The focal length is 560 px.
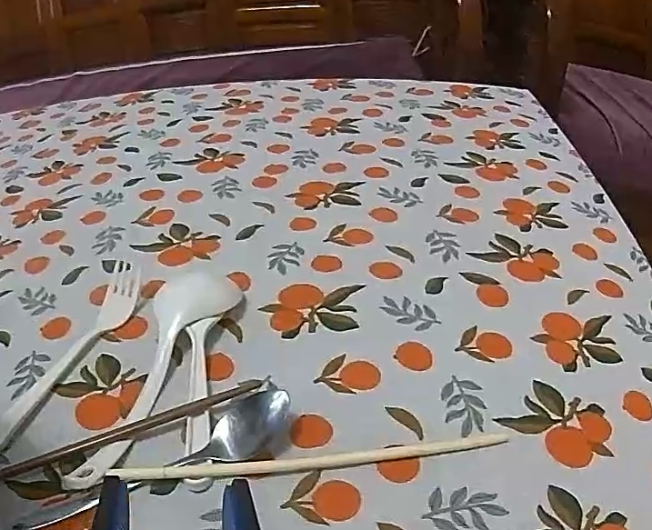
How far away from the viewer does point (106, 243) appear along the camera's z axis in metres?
0.405

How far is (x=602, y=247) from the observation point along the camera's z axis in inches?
15.58

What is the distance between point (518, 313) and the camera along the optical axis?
33.6cm

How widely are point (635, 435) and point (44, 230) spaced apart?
454 millimetres

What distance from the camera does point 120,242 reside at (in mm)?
406

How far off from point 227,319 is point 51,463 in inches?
5.27

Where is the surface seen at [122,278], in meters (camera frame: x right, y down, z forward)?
(-0.138, 0.008, 0.366)

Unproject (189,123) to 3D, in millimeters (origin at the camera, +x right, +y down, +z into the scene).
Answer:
(-142, -159, 593)

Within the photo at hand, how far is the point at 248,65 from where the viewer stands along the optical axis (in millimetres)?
1133

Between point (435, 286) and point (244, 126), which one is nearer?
point (435, 286)

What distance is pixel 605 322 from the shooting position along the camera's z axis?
0.331 metres

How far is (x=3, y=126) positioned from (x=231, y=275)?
51.9cm

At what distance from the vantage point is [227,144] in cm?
53.9

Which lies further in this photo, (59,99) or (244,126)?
(59,99)

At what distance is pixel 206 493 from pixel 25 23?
57.75 inches

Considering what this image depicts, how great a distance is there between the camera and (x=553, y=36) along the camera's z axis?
0.697m

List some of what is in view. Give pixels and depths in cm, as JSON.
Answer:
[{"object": "pale chopstick", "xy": [315, 464], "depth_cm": 24.7}]

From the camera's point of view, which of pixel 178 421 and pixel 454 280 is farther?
pixel 454 280
